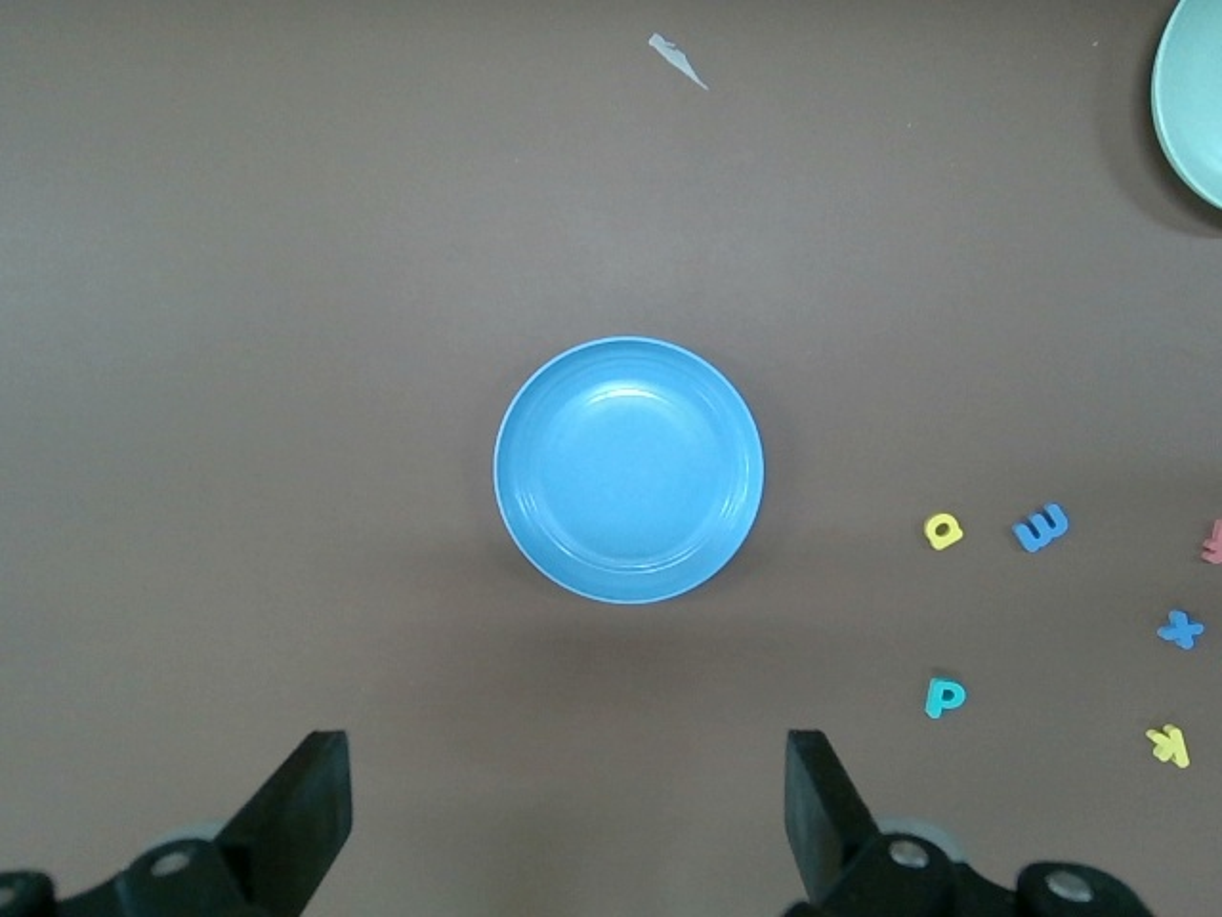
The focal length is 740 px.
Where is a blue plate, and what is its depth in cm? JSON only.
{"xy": [631, 453], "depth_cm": 56.0}
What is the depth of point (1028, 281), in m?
0.54
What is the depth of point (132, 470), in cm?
58.3
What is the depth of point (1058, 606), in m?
0.57
